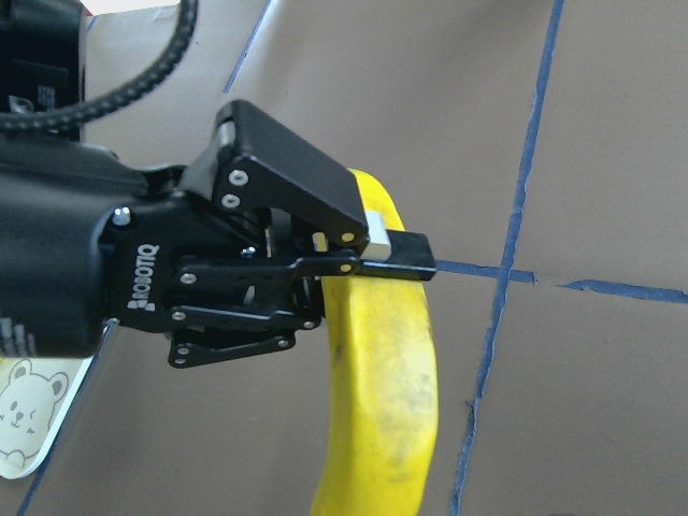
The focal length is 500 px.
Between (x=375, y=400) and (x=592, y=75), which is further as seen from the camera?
(x=592, y=75)

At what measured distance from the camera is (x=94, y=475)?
0.467 m

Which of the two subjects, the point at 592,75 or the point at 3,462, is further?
the point at 3,462

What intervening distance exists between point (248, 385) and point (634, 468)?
0.999 feet

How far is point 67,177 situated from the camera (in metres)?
0.144

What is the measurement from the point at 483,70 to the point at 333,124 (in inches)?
6.58

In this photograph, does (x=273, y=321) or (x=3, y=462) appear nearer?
(x=273, y=321)

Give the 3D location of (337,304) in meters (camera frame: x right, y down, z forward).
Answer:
(-0.003, 0.018, 0.189)

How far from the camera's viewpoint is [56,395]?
1.729ft

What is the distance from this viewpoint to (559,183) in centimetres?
42.6

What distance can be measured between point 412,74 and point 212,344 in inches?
17.30

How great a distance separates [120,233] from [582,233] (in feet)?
1.179

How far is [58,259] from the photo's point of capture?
5.45 inches

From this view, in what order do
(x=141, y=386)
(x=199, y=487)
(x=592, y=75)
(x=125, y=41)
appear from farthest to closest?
(x=125, y=41)
(x=141, y=386)
(x=592, y=75)
(x=199, y=487)

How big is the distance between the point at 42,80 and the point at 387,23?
0.494 m

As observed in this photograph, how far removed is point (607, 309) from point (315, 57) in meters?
0.447

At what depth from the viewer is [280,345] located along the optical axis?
202 millimetres

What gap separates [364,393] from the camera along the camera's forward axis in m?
0.172

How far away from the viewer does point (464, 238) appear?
0.436 meters

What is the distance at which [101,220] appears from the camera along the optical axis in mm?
144

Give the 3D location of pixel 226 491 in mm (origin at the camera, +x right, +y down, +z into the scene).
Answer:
(-99, 196, 414)

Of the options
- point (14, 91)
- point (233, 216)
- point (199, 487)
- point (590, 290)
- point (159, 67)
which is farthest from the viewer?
point (199, 487)

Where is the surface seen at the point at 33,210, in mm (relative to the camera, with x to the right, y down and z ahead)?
(-86, -13, 137)
